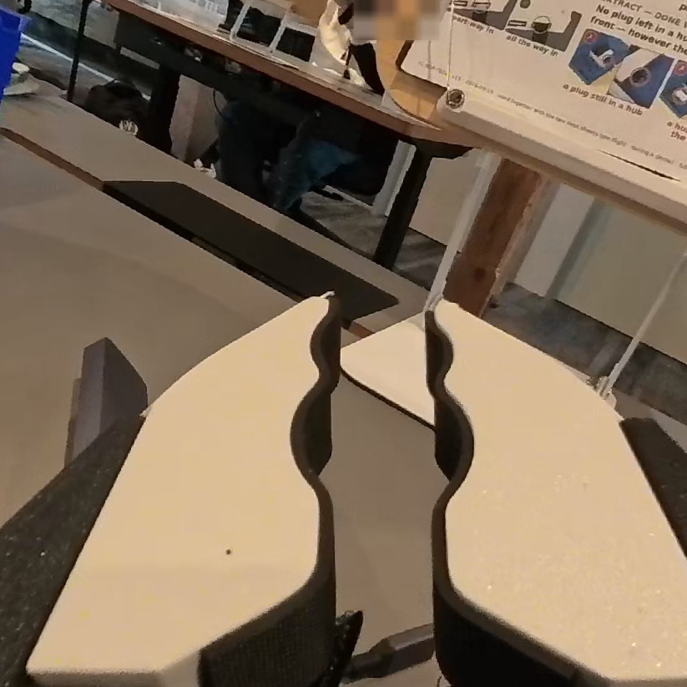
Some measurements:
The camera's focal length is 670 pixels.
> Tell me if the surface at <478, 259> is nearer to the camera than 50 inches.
no
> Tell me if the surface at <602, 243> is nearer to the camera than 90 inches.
no
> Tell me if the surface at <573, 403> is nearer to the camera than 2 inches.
no
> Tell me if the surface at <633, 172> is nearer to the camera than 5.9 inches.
no
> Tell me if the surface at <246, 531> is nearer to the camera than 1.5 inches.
no
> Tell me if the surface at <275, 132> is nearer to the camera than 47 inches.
no
